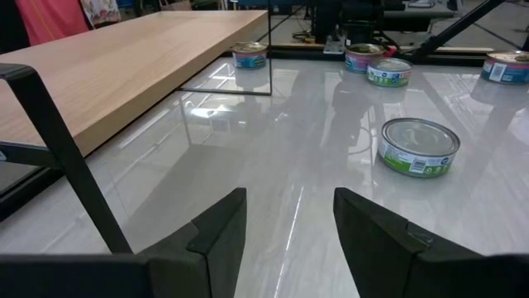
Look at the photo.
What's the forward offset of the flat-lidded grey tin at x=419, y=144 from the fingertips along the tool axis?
7.7 in

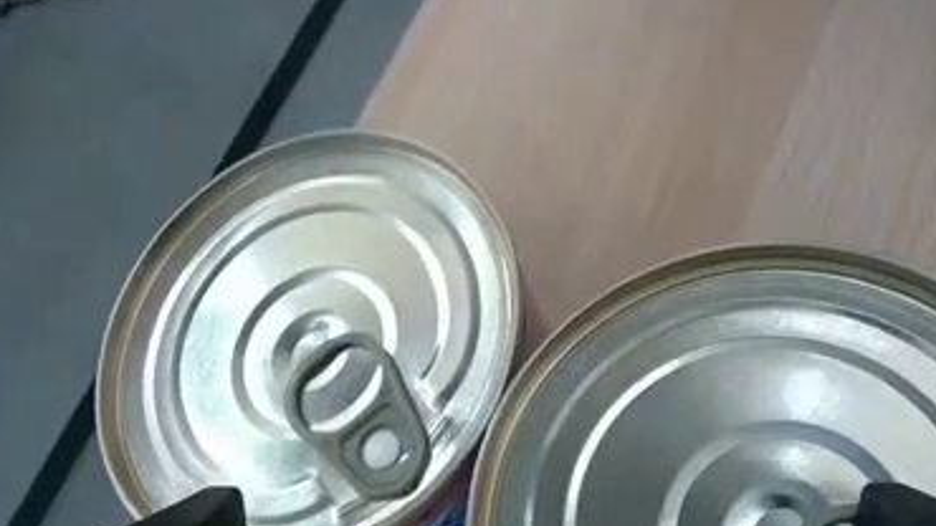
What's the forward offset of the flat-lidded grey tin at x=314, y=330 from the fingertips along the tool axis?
1.4 in

